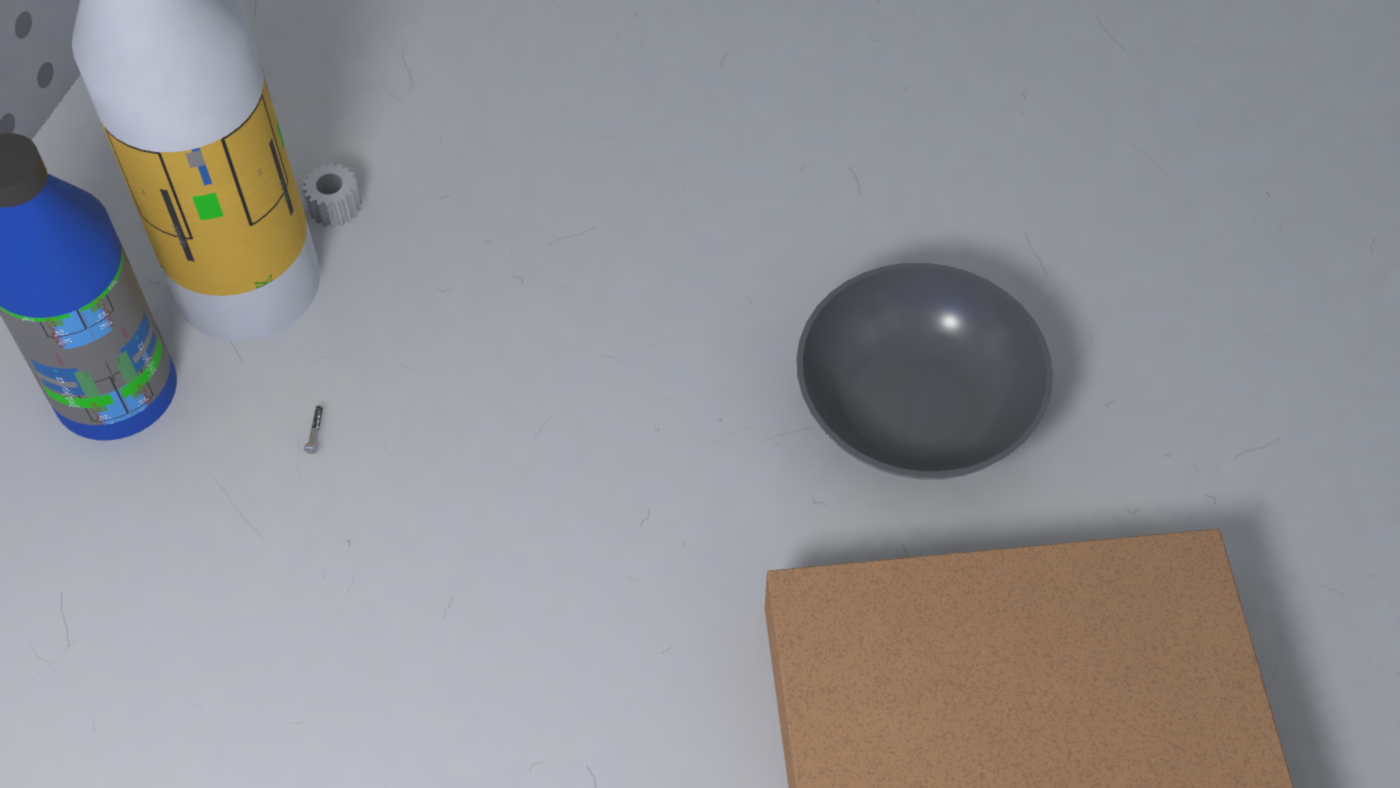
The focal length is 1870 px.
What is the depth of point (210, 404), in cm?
93.6
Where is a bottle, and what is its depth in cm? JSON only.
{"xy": [76, 303], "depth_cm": 83.4}
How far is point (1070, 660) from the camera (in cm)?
81.7
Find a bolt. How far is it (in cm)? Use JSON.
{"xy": [314, 432], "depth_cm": 92.1}
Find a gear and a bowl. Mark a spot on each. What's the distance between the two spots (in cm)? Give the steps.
Gear: at (332, 195), depth ≈ 98.2 cm
Bowl: at (924, 370), depth ≈ 94.1 cm
Gap across the image ≈ 32.0 cm
Depth gap = 98.2 - 94.1 = 4.1 cm
Straight-line distance = √(gap across the image² + depth gap²) = √(32.0² + 4.1²) = 32.3 cm
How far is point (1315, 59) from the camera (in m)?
1.06
